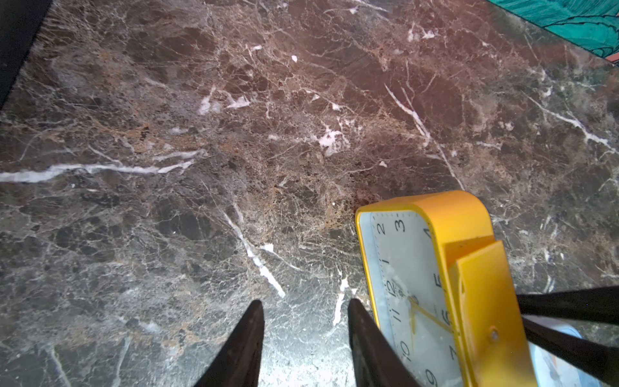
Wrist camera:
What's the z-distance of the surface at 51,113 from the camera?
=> 159 mm
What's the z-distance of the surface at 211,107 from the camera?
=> 191 mm
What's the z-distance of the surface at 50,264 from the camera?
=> 149 mm
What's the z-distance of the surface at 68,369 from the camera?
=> 146 mm
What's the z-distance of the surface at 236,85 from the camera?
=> 199 mm
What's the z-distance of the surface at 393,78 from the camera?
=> 249 mm
